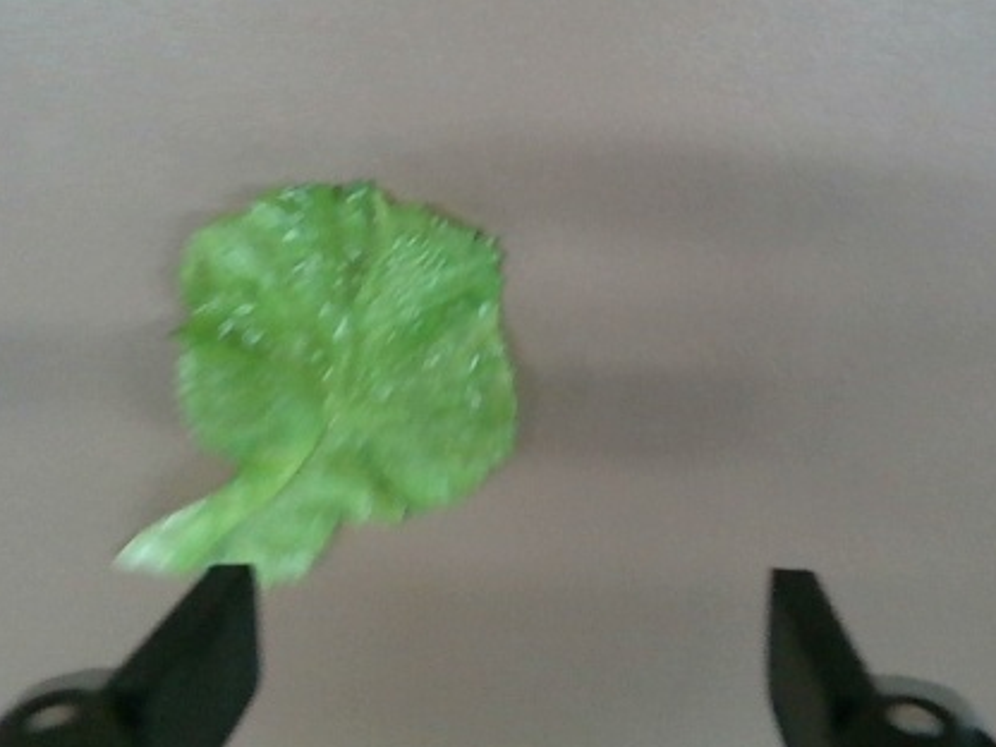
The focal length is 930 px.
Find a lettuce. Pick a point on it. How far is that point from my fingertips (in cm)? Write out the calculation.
Where the fingertips would meet: pixel (512, 627), depth ≈ 16.4 cm
Lettuce: pixel (343, 374), depth ≈ 32.4 cm
Ahead = object depth - fingertip depth = 32.4 - 16.4 = 16.0 cm
Right of the fingertips ≈ -6.9 cm
Down from the fingertips ≈ -2.8 cm
Distance = sqrt(ahead^2 + right^2 + down^2) = sqrt(16.0^2 + (-6.9)^2 + (-2.8)^2) = 17.6 cm
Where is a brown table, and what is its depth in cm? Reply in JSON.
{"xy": [755, 51], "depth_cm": 33.6}
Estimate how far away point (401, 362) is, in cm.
32.8
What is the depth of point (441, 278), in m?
0.323
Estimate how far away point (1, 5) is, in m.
0.289
